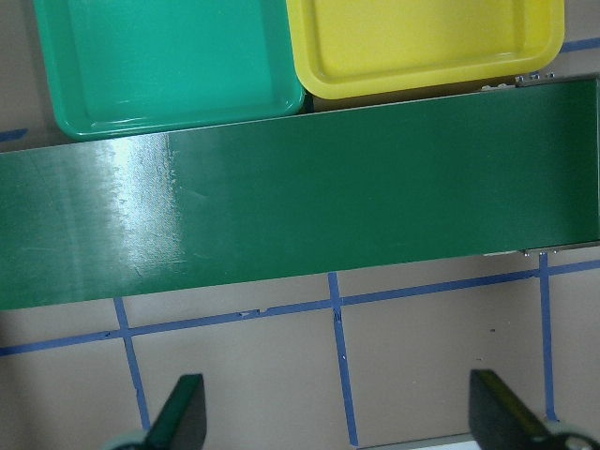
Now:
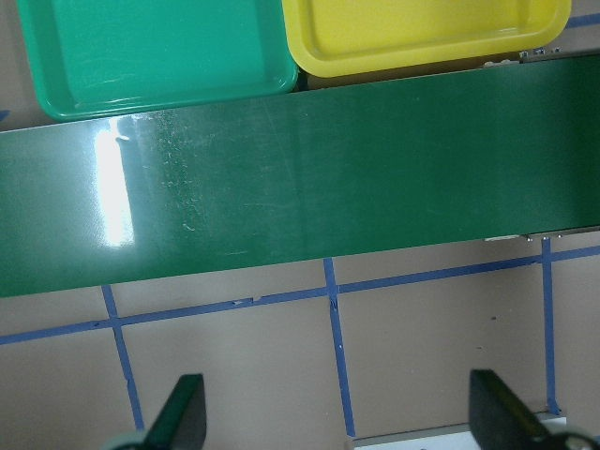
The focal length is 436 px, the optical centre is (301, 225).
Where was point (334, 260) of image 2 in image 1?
[337, 274]
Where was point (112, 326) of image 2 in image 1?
[122, 336]
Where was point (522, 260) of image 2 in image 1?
[520, 274]
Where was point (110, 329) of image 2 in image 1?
[120, 339]
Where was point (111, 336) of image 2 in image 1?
[121, 345]
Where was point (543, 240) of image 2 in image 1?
[540, 255]
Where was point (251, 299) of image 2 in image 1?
[257, 311]
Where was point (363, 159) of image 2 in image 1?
[366, 179]
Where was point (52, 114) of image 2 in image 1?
[70, 134]
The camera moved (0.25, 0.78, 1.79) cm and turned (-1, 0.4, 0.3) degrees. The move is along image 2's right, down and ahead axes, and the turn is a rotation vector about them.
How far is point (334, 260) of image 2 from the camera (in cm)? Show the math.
Match in image 1: (337, 274)
Lens distortion: small
With the camera's turn undone = (337, 274) rotated by (1, -0.4, -0.3) degrees = (334, 266)
Disparity in y = 266 - 260 = 6 px, too small to triangulate
Depth ≈ 47.5 cm
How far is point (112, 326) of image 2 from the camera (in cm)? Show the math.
Match in image 1: (122, 336)
Lens distortion: small
With the camera's turn undone = (122, 336) rotated by (1, -0.4, -0.3) degrees = (120, 329)
Disparity in x = 120 - 112 = 8 px, too small to triangulate
Depth ≈ 48.9 cm
